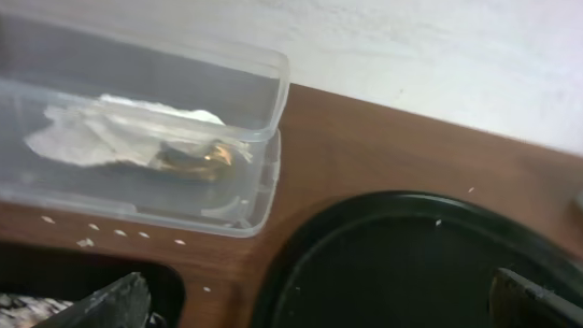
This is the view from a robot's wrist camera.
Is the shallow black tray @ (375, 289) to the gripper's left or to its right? Relative to my fingers, the shallow black tray @ (375, 289) is on my right.
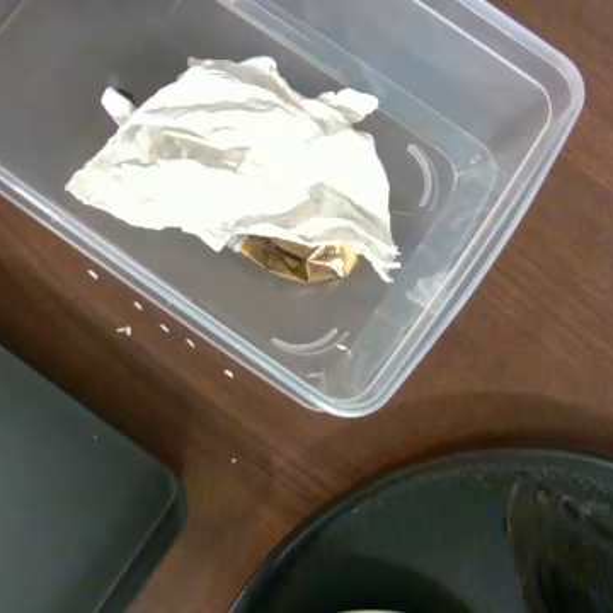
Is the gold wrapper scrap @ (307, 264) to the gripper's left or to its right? Relative to my fingers, the gold wrapper scrap @ (307, 264) is on my right.
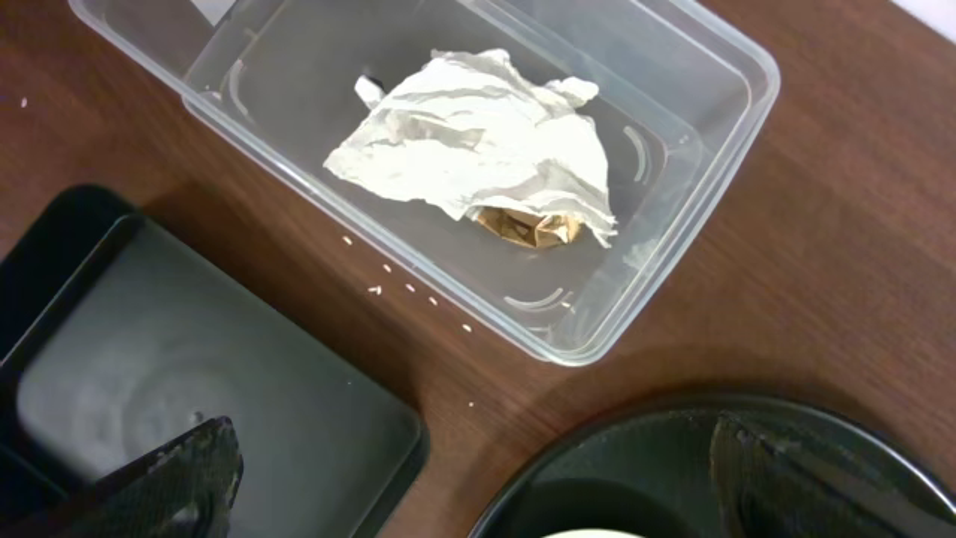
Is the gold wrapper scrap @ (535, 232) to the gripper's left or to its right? Relative to my fingers, the gold wrapper scrap @ (535, 232) is on my right.
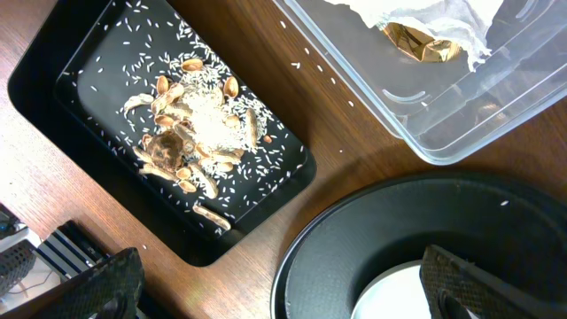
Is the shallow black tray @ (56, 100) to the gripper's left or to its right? Relative to my fingers, the shallow black tray @ (56, 100) is on my left.
